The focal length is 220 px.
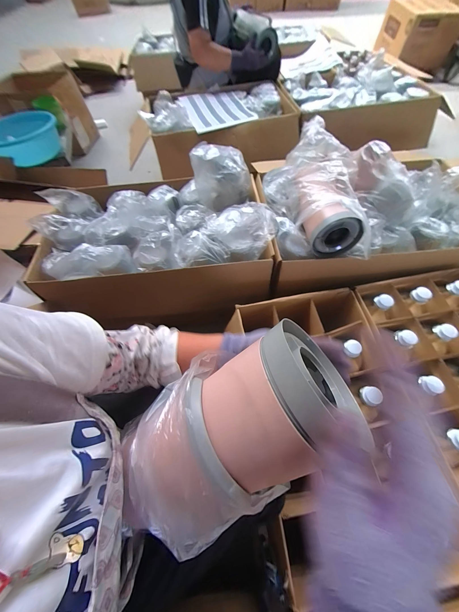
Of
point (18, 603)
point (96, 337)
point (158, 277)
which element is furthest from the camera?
point (158, 277)

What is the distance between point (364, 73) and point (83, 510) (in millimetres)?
2082

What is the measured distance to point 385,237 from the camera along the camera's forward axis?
2.275ft

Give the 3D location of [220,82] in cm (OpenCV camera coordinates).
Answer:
(-5.2, -129.7, 130.2)

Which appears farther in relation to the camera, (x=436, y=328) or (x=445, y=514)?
(x=436, y=328)

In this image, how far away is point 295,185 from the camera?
0.71 metres

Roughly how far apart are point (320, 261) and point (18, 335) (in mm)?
677

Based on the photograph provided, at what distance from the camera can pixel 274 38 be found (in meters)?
1.38

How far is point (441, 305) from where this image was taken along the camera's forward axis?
0.65m

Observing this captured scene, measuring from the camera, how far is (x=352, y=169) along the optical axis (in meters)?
0.66

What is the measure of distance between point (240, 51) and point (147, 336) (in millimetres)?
1689

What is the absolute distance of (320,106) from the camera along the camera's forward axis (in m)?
1.18

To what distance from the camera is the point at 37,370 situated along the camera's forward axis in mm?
206

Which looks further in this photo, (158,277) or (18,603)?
(158,277)

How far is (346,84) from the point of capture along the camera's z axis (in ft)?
4.20

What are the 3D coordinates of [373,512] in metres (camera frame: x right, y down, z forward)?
(0.068, 0.098, 0.107)

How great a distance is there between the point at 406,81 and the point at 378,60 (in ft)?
0.67

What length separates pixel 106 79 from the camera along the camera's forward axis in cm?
171.3

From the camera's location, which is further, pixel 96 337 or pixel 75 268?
pixel 75 268

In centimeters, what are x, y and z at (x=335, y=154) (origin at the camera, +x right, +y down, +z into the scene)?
(31.6, -45.0, 67.0)

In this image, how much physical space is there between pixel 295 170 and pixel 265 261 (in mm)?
314

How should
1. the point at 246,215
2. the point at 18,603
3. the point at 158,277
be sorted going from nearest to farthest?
the point at 18,603, the point at 246,215, the point at 158,277

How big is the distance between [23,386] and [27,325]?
0.06 metres
